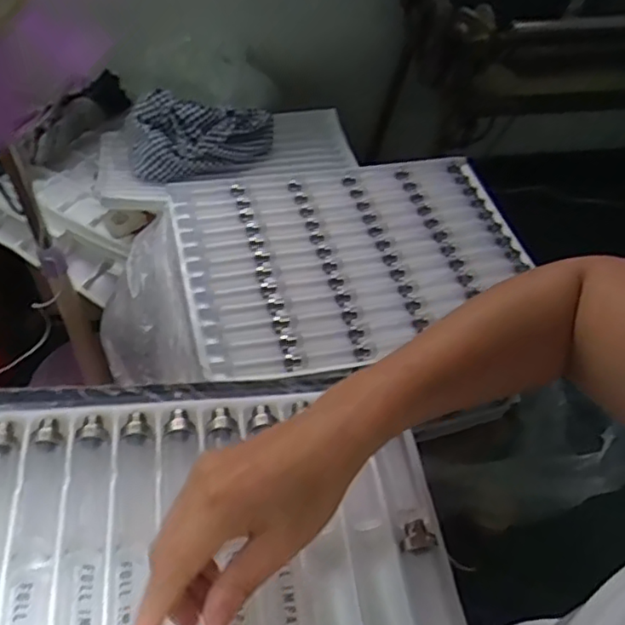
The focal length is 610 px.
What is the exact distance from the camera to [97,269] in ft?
3.371

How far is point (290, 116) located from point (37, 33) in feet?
1.518

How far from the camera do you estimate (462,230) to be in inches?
33.79

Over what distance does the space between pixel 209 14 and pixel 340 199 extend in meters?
0.562

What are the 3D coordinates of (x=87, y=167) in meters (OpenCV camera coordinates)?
(-0.405, -0.261, 1.093)

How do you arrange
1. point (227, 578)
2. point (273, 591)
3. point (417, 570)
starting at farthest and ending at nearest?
1. point (417, 570)
2. point (273, 591)
3. point (227, 578)

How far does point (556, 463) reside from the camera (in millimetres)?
852

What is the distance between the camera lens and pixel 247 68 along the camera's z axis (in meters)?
1.234

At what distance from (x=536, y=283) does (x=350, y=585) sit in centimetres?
21.2

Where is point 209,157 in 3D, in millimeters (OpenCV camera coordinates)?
(-178, -269, 1063)

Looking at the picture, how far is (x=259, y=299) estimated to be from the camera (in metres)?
0.746

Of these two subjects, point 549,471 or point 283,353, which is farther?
point 549,471

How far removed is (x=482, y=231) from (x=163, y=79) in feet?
2.276

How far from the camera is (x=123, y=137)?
111.2cm

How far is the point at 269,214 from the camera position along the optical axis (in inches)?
32.68

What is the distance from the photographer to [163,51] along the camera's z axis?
3.796 ft

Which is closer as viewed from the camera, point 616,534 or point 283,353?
point 283,353

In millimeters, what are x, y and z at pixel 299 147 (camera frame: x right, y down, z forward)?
(-25, -307, 1151)

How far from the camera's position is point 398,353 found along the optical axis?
338mm

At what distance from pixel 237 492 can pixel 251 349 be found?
431 millimetres

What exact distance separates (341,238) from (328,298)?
4.09 inches

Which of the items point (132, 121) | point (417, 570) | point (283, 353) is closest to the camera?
point (417, 570)

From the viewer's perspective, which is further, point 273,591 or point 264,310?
point 264,310
